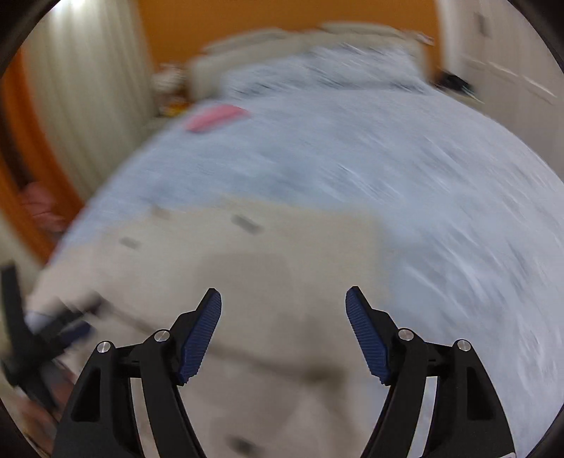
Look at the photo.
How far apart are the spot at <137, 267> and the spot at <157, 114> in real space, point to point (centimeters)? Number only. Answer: 202.2
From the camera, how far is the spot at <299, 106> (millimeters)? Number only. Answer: 662
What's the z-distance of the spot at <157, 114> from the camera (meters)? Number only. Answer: 1.562
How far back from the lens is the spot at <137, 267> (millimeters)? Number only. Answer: 264
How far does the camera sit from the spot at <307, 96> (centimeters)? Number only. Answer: 78.1
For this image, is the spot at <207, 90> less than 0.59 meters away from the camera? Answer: no
